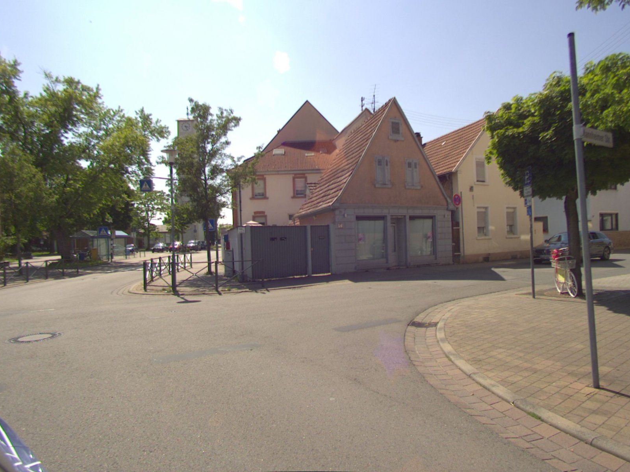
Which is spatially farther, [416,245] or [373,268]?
[416,245]

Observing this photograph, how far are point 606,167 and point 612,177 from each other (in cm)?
38

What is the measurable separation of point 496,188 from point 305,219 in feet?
34.1

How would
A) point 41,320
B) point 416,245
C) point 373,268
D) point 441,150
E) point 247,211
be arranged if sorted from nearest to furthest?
point 41,320
point 373,268
point 416,245
point 441,150
point 247,211

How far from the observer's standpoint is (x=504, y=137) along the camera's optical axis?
8987 millimetres

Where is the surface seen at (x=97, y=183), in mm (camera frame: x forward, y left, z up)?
(31216, 17380, 4065)

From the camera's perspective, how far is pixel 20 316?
8.37 m

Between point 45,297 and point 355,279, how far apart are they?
10.6 meters

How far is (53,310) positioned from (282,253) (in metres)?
7.54

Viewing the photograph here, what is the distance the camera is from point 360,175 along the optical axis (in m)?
16.8

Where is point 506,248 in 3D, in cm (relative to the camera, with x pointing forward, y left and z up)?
(2143, -1042, -66)

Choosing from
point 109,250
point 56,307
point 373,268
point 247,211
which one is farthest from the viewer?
point 109,250

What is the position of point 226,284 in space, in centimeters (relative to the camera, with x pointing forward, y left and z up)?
(1368, 309, -165)

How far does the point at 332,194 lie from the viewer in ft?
57.3

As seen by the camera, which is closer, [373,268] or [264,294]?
[264,294]

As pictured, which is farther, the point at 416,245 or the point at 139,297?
the point at 416,245

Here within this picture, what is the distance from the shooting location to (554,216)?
1122 inches

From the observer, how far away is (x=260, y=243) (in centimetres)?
1457

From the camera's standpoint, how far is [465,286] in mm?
11851

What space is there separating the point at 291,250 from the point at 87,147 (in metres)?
31.0

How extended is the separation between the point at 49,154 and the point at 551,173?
32132 mm

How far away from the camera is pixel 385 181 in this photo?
17.3 m

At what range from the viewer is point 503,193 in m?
21.4
